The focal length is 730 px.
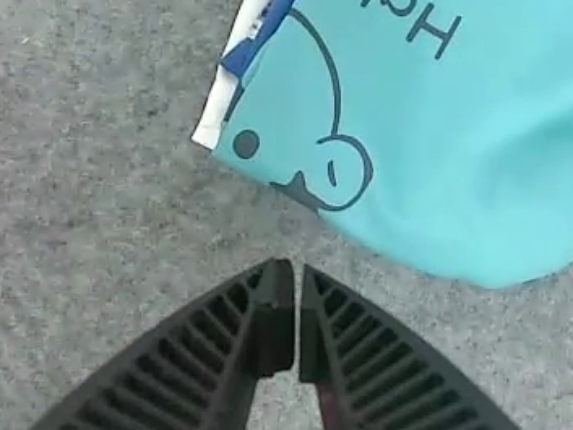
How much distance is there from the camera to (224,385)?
10.4 cm

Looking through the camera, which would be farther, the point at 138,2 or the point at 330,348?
the point at 138,2

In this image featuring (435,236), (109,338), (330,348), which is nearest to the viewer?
(330,348)

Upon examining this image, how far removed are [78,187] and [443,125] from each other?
0.15 meters

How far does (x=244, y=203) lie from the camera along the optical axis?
0.31 m

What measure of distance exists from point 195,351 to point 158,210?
0.661 ft

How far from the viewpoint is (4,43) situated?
0.30m

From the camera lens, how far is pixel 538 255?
0.27 metres

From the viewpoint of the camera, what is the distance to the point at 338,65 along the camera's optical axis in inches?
10.65

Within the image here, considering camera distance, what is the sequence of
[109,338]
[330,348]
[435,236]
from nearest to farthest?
[330,348]
[435,236]
[109,338]

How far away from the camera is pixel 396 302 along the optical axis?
0.32m

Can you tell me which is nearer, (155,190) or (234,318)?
(234,318)

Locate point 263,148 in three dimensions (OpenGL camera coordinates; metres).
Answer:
(-0.008, 0.025, -0.271)

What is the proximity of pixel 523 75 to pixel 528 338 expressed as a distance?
0.13m

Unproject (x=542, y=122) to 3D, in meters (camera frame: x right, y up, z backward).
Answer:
(0.099, 0.035, -0.274)

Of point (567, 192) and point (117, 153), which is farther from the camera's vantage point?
point (117, 153)

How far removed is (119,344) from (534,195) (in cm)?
17.5

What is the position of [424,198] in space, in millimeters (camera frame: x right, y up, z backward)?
(51, 6, -267)

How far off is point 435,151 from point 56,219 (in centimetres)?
15.4

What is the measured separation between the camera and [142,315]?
307 millimetres

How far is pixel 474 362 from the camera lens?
1.075ft

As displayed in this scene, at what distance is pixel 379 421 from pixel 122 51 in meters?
0.24

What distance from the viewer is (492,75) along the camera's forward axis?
27.2cm
